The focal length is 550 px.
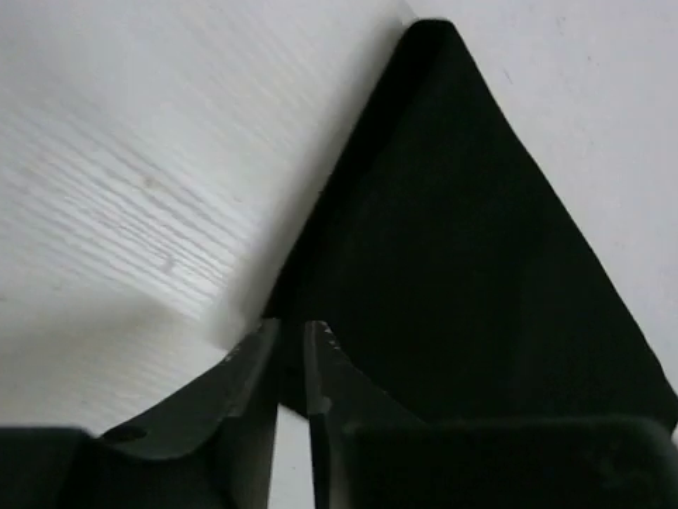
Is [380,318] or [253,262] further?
[380,318]

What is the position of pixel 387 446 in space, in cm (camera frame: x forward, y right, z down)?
(3.3, 0.3, 1.2)

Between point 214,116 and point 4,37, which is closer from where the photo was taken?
point 4,37

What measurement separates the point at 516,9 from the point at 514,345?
178 mm

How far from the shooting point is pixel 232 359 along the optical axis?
11.0cm

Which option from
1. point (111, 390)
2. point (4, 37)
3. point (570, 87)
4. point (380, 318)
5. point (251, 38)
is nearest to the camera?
point (4, 37)

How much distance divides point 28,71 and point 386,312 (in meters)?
0.15

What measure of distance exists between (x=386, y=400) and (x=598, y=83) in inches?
13.56

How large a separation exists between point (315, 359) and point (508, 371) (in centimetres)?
22.2

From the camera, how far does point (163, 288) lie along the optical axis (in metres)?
0.17

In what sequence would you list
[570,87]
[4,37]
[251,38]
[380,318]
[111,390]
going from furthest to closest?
[570,87]
[380,318]
[251,38]
[111,390]
[4,37]

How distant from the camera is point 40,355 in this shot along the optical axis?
0.464 ft

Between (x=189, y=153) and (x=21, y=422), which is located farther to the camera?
(x=189, y=153)

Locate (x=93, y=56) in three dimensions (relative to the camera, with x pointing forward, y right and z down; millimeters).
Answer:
(147, -67, -54)

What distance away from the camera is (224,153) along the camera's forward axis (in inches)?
6.98

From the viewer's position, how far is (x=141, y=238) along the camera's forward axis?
0.16 m

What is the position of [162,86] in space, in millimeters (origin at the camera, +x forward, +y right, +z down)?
(161, -52, -50)

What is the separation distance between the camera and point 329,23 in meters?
0.20

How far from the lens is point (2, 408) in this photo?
13.5 cm

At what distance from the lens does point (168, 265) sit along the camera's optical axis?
166 millimetres

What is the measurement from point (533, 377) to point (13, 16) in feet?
1.00

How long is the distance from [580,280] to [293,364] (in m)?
0.24

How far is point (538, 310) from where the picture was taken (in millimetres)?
323
